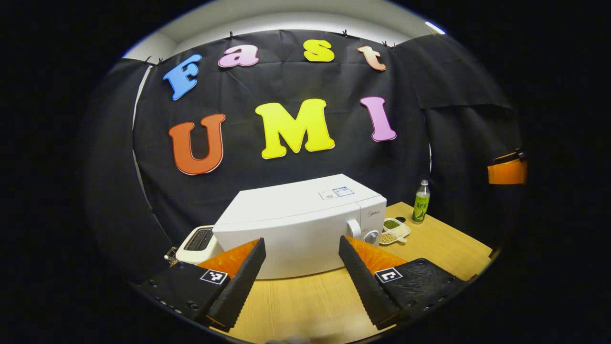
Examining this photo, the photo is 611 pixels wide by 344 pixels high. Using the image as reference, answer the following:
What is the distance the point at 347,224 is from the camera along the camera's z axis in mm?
319

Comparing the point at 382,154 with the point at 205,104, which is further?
the point at 382,154

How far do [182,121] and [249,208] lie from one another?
64.0 centimetres

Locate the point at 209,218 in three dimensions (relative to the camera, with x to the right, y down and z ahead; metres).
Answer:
(-0.468, 0.247, 0.628)

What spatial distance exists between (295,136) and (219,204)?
0.516 metres

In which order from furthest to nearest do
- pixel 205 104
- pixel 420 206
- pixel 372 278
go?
pixel 205 104
pixel 420 206
pixel 372 278

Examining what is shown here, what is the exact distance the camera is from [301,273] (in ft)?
1.168

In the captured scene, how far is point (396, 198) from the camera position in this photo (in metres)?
0.837

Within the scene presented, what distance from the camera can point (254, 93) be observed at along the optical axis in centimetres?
62.1

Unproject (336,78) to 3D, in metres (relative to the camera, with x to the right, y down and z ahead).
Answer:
(0.185, -0.624, 0.690)

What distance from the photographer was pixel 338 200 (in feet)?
1.171

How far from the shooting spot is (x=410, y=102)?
73.0cm

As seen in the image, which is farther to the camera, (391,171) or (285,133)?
(391,171)

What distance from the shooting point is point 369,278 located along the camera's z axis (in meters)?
0.068

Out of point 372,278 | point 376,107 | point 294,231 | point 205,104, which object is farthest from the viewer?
point 376,107

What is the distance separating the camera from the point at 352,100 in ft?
2.372

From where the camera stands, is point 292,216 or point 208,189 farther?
point 208,189

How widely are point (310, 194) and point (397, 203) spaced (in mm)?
579

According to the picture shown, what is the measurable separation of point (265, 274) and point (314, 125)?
2.364 feet

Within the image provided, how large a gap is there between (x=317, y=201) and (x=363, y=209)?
11.5cm

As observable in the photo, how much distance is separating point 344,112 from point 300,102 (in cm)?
24.0

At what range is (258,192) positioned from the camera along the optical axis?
501 mm

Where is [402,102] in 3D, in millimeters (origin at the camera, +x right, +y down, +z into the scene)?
(646, -537, 736)
